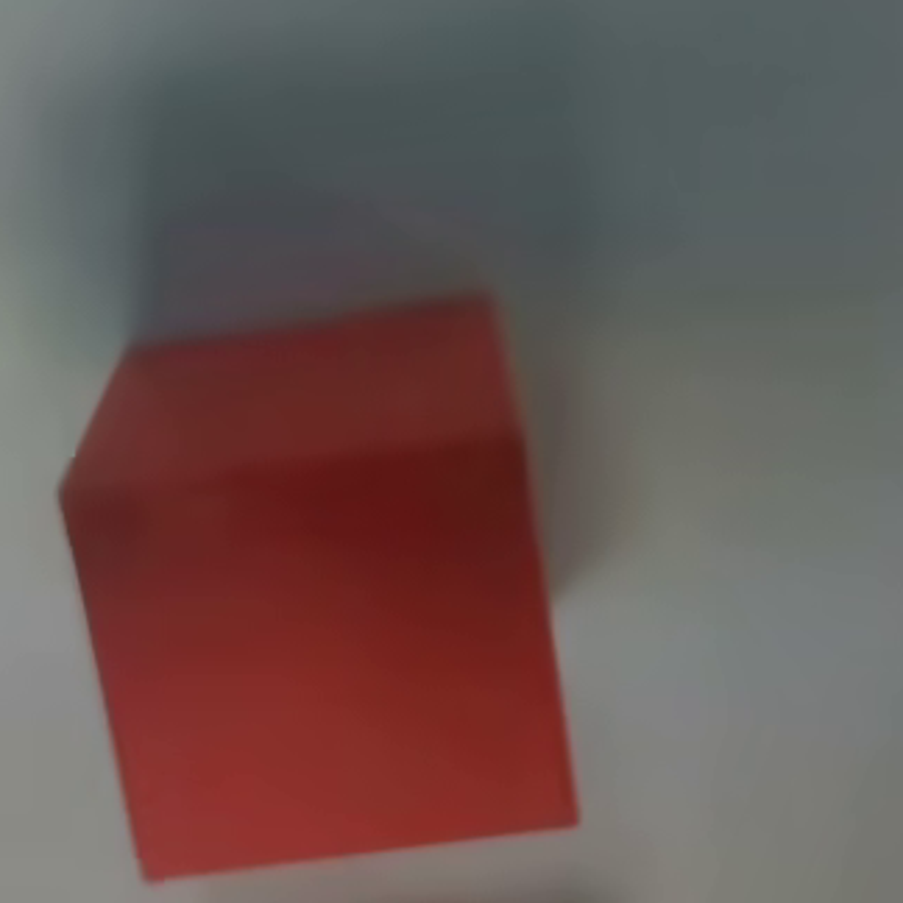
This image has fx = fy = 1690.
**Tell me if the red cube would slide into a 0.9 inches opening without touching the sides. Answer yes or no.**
no

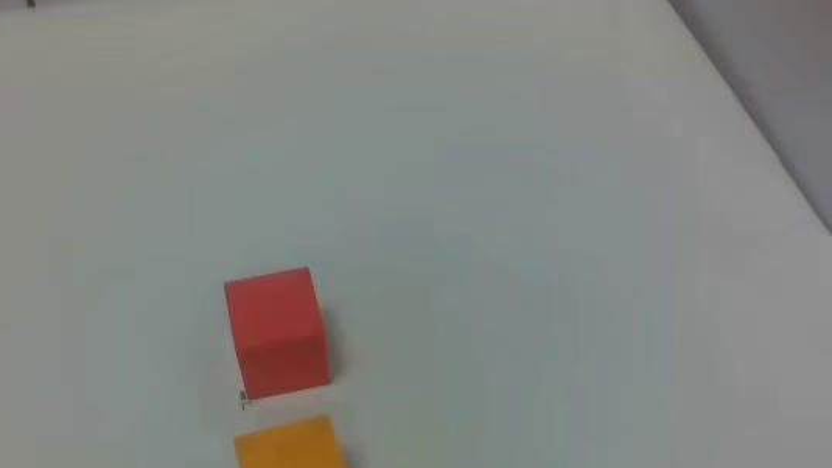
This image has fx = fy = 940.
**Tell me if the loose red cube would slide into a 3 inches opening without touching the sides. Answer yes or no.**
yes

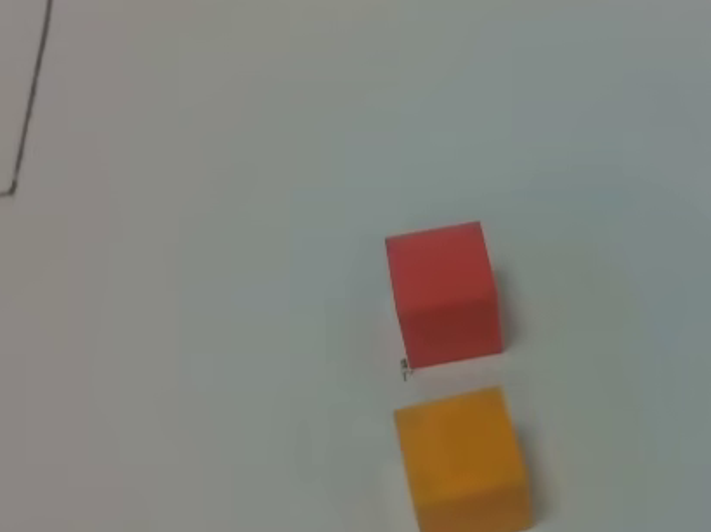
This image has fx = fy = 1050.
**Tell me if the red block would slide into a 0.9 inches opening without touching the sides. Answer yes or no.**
no

